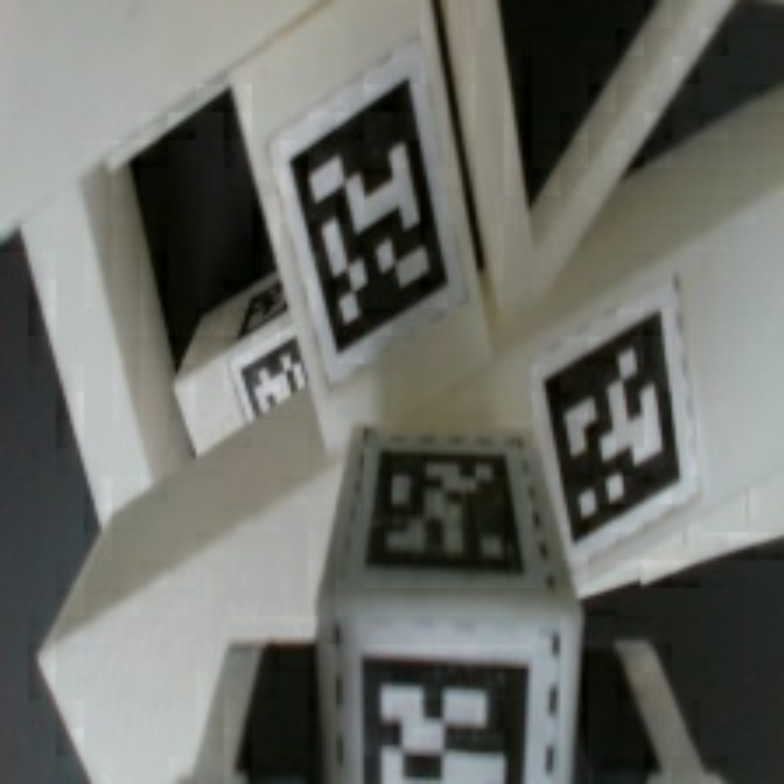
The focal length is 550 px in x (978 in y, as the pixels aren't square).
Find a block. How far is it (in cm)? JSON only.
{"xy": [449, 621], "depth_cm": 6.4}
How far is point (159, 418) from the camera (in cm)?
19.2
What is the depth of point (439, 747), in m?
0.067
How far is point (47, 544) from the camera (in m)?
0.213
